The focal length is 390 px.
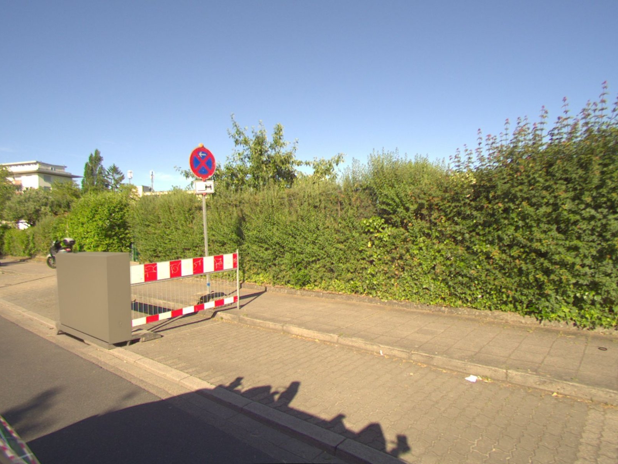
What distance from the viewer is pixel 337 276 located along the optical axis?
25.2ft

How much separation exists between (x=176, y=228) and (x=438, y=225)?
7556 mm

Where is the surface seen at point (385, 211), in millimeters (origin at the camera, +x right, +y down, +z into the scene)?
(1386, -362, 7056)

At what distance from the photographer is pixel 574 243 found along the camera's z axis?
4915 millimetres

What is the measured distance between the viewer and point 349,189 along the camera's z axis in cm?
749

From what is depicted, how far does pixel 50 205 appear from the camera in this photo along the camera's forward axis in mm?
30683

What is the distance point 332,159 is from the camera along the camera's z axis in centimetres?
1192

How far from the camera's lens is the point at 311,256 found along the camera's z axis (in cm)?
799

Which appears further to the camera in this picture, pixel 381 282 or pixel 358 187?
pixel 358 187

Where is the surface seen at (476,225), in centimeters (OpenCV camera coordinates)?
(260, -10, 606)

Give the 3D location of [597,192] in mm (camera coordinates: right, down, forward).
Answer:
(3472, -464, 4733)

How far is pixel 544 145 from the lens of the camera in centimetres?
513

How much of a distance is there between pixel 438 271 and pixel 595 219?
2224mm

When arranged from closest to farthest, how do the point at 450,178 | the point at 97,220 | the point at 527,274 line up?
the point at 527,274, the point at 450,178, the point at 97,220

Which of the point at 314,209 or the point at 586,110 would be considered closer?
the point at 586,110

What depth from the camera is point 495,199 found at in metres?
5.56

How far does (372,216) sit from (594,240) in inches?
128

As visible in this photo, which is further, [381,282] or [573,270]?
[381,282]

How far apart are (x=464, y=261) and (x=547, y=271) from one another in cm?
111

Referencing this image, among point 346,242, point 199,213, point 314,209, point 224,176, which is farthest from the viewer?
point 224,176

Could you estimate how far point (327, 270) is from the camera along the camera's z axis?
7.83 m

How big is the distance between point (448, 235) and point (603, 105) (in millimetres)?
2706

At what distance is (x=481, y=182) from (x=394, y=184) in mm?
1366
